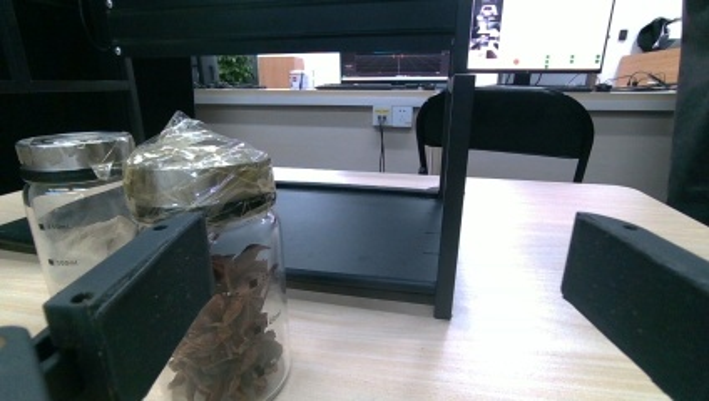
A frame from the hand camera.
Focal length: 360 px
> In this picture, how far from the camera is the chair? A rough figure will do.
About 1.03 m
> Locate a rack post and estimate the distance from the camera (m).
(452, 196), 0.22 m
